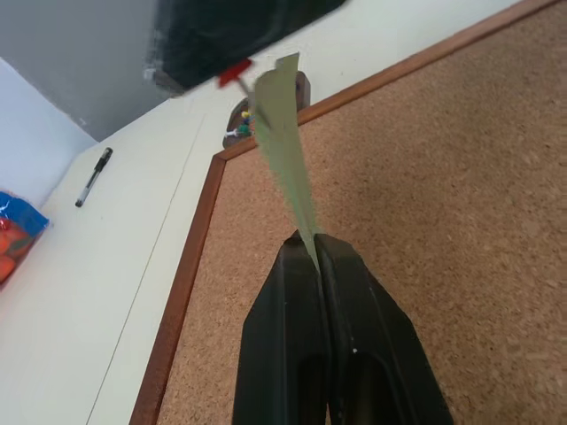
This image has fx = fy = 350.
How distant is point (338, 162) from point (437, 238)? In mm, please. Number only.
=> 86
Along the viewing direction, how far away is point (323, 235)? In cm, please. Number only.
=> 9
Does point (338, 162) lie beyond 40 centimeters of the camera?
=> no
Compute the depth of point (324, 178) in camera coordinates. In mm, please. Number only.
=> 212
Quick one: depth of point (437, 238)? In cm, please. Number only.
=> 14
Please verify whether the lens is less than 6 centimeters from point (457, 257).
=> no
